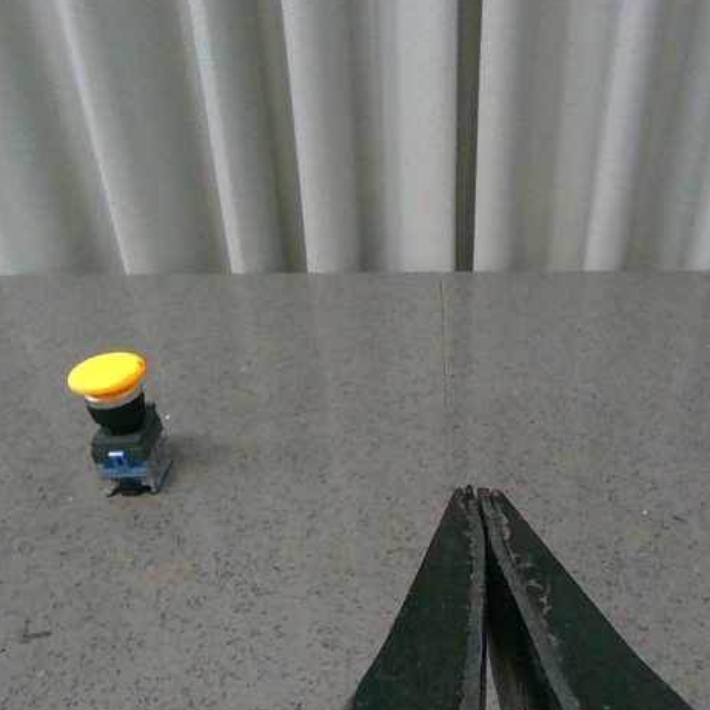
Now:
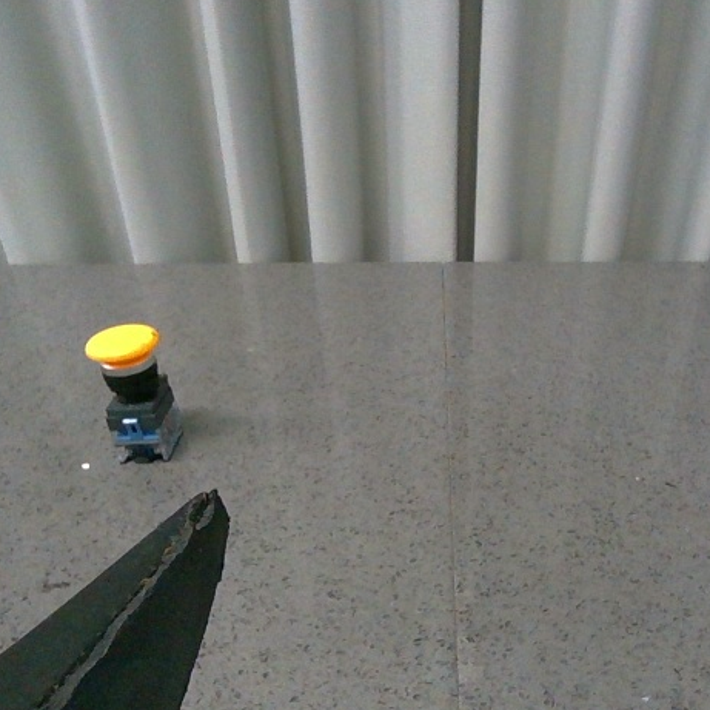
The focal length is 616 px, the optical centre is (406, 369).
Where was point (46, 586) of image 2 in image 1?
[26, 636]
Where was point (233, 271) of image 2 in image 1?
[226, 283]
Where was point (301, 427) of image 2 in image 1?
[295, 455]
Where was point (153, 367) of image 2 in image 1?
[139, 397]
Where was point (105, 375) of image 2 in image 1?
[89, 406]
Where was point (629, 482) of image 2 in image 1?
[636, 516]
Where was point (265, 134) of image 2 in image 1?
[258, 141]
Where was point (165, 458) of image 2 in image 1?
[153, 490]
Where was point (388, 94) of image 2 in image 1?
[385, 99]
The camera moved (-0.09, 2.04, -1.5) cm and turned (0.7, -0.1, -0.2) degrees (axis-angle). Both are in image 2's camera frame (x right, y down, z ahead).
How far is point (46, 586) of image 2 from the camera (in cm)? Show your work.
In image 1: (26, 636)
Lens distortion: small
With the camera's turn undone = (26, 636) rotated by (-0.7, 0.1, 0.2) degrees = (24, 643)
Parallax in y = 643 - 586 = 57 px
Pixels from centre = 643 - 369 = 274 px
Depth = (focal length · move down - pixels from centre · move ahead) / parallax = (616 · 2.04 - 274 · (-1.5)) / 57 = (1256.64 - (-411)) / 57 = 1667.64 / 57 = 29.3 cm
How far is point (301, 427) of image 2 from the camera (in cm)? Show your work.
In image 1: (295, 455)
Lens distortion: small
With the camera's turn undone = (295, 455) rotated by (-0.7, 0.1, 0.2) degrees = (296, 462)
Parallax in y = 462 - 427 = 35 px
Pixels from centre = 462 - 369 = 93 px
Depth = (focal length · move down - pixels from centre · move ahead) / parallax = (616 · 2.04 - 93 · (-1.5)) / 35 = (1256.64 - (-139.5)) / 35 = 1396.14 / 35 = 39.9 cm
